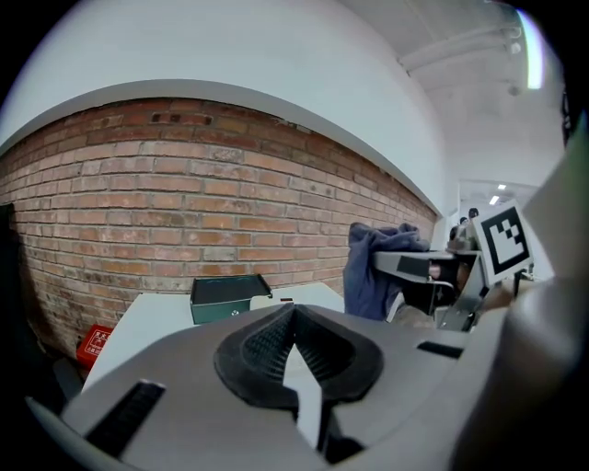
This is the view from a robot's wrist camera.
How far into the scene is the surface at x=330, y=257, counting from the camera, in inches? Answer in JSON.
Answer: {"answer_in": 27.8}
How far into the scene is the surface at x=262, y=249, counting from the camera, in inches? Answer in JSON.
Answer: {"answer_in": 21.0}
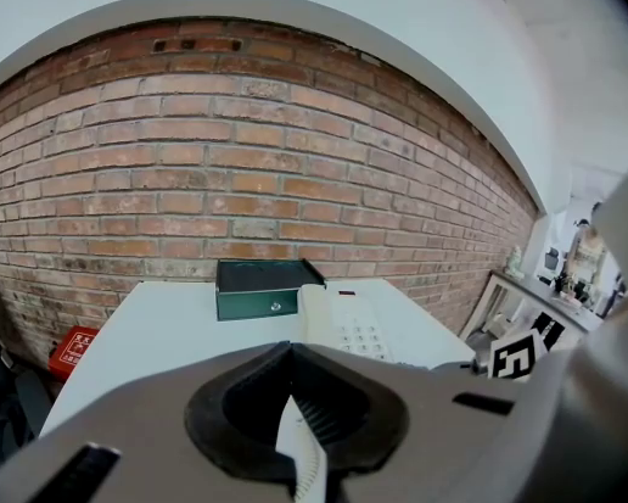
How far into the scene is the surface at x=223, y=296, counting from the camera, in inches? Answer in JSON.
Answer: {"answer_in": 12.7}
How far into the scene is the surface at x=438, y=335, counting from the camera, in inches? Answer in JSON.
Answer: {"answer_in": 15.9}
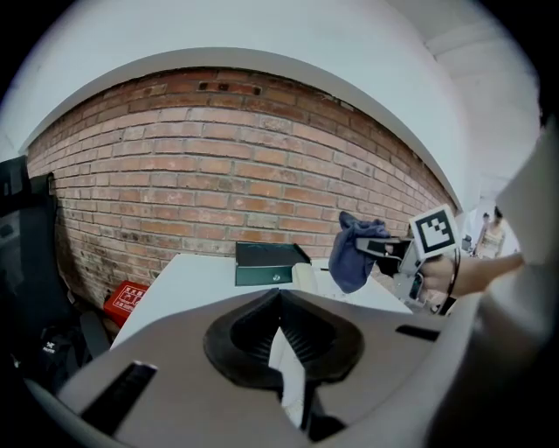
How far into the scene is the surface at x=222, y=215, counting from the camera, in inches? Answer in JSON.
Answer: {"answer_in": 17.8}
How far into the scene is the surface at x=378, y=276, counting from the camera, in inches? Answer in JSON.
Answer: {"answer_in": 31.3}
